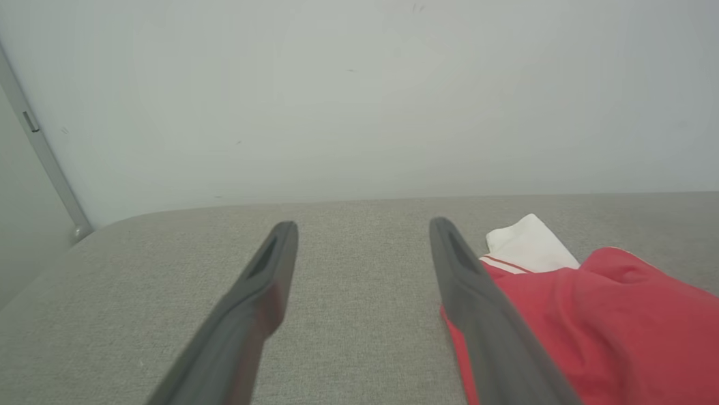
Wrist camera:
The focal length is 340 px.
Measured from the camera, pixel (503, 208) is 448 mm away.
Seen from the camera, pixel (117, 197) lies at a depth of 666 mm.
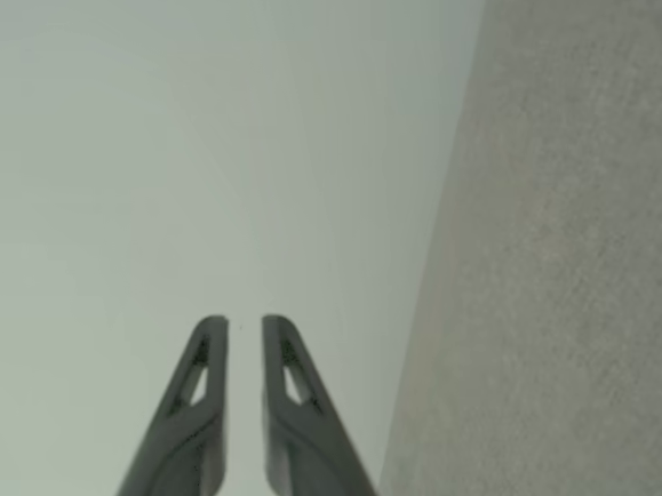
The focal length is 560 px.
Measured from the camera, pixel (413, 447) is 419 mm away.
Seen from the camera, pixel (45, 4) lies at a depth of 483 mm.
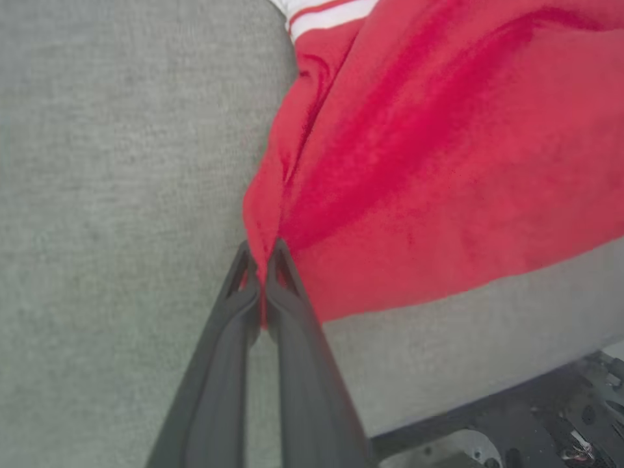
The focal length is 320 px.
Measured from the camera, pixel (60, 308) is 114 mm away.
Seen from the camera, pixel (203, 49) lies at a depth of 131 mm.
